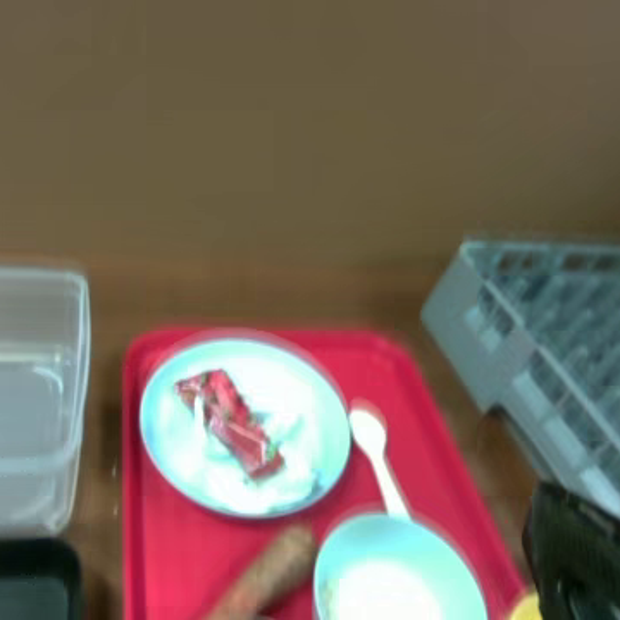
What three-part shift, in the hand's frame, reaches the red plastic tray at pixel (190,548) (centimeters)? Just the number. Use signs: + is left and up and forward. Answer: (+4.9, -26.5, +22.2)
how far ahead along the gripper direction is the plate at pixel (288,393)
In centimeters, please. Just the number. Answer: 37.4
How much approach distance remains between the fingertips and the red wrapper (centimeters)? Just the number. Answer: 30.7
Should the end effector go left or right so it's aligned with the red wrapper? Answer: left
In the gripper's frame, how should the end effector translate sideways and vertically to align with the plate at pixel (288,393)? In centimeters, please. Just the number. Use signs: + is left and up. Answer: (-3.0, -23.2)
